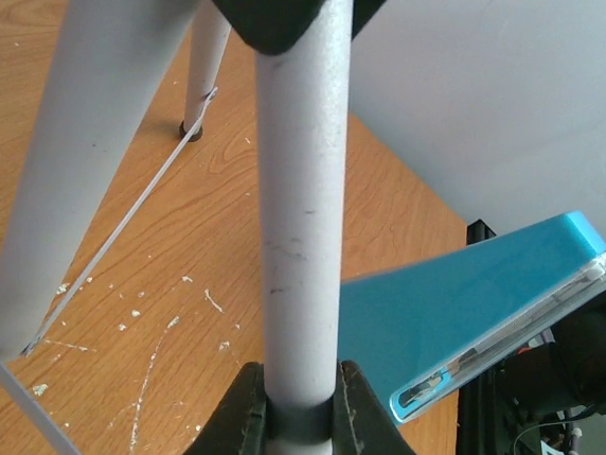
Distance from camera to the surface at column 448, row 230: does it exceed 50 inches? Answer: No.
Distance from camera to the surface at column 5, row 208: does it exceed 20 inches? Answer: No.
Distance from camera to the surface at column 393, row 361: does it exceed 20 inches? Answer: No.
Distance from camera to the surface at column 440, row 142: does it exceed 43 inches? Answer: No.
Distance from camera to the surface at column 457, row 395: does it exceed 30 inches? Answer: No.
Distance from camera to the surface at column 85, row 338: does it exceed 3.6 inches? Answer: Yes.
